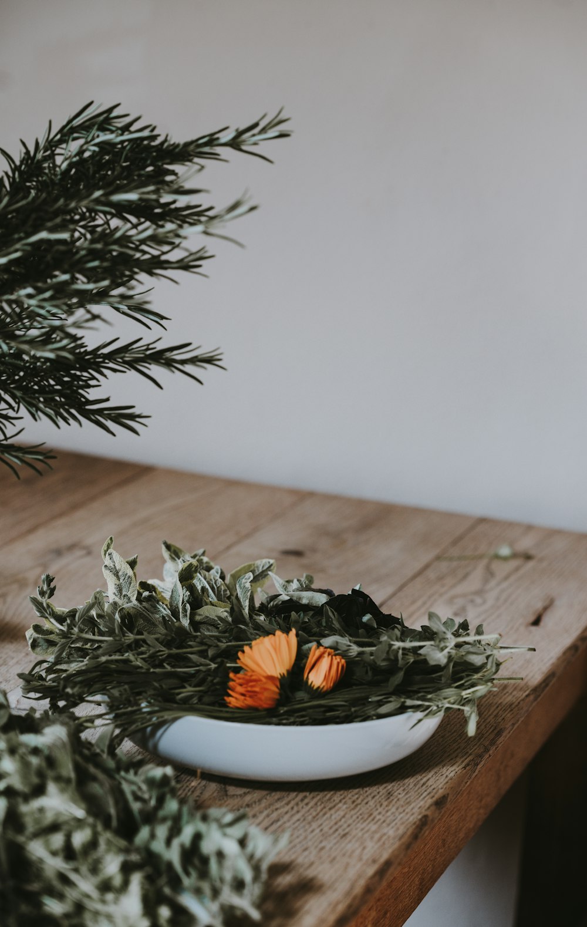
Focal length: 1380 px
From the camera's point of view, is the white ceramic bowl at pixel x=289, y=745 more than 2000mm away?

no

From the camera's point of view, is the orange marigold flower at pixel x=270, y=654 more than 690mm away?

yes

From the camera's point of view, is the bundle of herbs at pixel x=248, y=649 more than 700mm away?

yes

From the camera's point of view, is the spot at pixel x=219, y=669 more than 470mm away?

yes

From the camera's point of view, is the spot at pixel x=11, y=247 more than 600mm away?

yes

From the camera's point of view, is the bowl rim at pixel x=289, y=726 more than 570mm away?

yes

